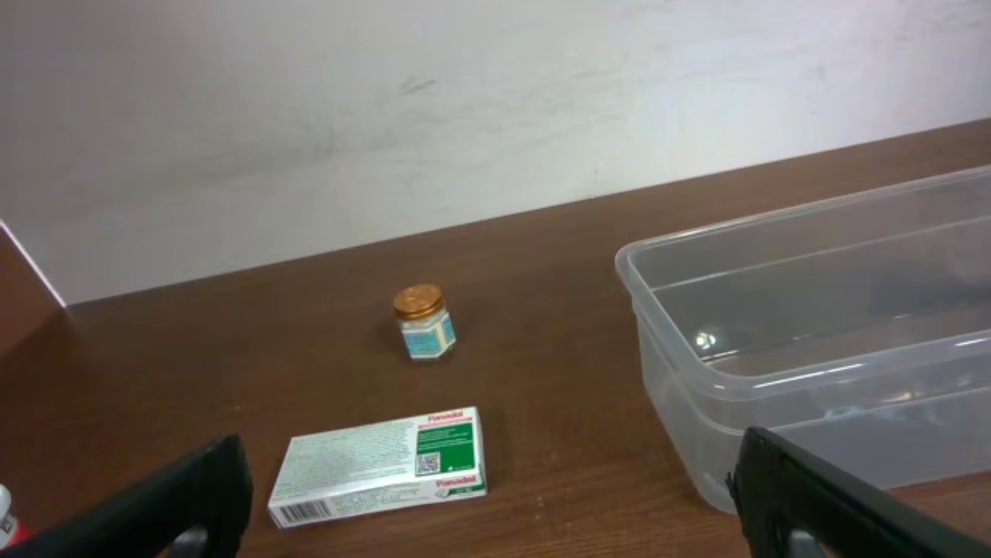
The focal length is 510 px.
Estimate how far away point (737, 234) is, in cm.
28.9
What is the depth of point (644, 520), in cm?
26.1
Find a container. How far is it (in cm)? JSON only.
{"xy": [813, 304], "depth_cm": 32.2}
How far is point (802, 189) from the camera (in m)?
0.540
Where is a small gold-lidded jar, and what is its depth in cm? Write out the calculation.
Position in the image: (421, 309)
Opposite edges: (414, 286), (435, 358)
Size in pixels = √((435 - 414)² + (358 - 286)²) = 75 px
Physical size ≈ 6.1 cm
Distance = focal length × physical size / size in pixels = 510 × 6.1 / 75 = 41.5 cm
